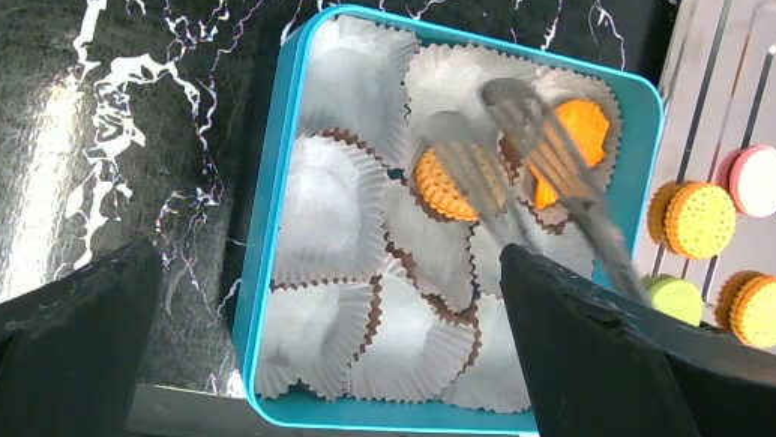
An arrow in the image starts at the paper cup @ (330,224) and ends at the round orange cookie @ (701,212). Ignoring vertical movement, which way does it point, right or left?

right

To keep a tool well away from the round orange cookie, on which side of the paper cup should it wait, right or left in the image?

left

